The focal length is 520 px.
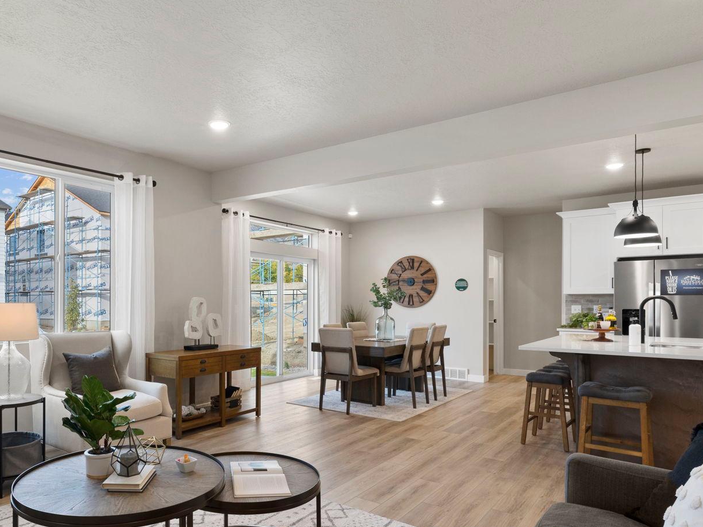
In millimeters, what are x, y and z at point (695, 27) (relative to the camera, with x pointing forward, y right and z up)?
(3152, 1694, 1179)

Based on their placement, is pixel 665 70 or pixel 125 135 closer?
pixel 665 70

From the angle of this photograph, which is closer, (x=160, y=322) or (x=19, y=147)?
(x=19, y=147)

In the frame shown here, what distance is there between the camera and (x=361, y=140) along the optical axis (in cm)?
477

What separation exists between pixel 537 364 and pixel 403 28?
6864 millimetres

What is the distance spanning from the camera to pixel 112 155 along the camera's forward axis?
15.2 ft

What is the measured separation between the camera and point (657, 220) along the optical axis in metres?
6.85

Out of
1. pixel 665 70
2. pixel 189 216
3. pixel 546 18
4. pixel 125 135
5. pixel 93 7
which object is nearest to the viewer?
pixel 93 7

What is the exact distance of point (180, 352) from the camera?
186 inches

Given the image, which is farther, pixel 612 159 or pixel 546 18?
pixel 612 159

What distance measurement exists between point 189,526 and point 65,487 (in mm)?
530

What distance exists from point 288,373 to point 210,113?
16.2ft

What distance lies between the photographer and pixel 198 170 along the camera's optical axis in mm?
5531

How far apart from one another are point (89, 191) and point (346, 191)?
3.23 m

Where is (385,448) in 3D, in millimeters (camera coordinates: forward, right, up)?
(4333, 260, -1547)

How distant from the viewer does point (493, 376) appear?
343 inches

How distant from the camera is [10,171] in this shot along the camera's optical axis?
394 centimetres

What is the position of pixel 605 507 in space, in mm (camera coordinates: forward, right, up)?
(2079, 922, -921)

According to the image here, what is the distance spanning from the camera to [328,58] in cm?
320

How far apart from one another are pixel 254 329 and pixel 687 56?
550 centimetres

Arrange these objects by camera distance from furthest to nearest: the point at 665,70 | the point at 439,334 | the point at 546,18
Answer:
the point at 439,334 > the point at 665,70 > the point at 546,18

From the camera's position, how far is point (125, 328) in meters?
4.51

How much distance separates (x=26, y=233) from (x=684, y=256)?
6.90m
